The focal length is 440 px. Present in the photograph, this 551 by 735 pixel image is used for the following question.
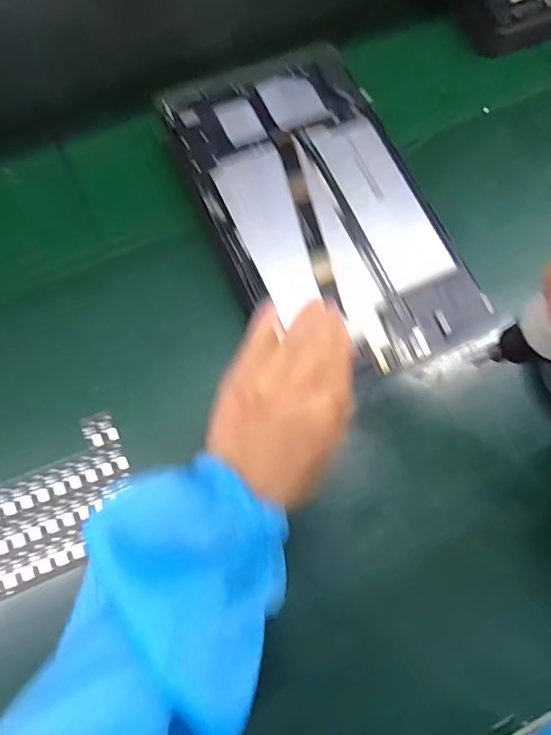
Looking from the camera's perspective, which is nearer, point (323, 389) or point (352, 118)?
point (323, 389)

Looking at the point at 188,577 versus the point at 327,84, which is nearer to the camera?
the point at 188,577

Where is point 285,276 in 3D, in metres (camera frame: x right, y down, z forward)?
(0.007, -0.062, 0.301)

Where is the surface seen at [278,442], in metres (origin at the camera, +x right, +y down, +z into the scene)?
(0.001, 0.039, 0.231)

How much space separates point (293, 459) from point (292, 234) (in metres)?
0.163

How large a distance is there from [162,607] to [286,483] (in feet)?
0.274

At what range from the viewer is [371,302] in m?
0.302

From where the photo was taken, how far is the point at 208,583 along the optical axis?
0.673ft

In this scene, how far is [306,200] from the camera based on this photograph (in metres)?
0.317

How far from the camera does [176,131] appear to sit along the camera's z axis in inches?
12.67

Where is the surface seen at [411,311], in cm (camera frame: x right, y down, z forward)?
(9.3, -3.8, 30.0)

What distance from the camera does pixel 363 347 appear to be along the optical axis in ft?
0.953

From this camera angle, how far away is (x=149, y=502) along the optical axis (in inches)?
8.56

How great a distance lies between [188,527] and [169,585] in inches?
1.05

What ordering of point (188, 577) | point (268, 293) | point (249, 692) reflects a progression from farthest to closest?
1. point (268, 293)
2. point (249, 692)
3. point (188, 577)

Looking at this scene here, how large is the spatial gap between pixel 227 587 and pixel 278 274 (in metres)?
0.193

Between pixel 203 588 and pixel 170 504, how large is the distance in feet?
0.138

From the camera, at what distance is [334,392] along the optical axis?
0.234 metres

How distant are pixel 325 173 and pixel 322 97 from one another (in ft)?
0.229

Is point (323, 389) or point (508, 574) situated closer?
point (323, 389)

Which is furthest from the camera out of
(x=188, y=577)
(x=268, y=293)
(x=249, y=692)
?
(x=268, y=293)

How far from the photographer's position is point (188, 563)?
20.6 centimetres

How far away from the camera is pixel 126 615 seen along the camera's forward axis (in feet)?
0.628
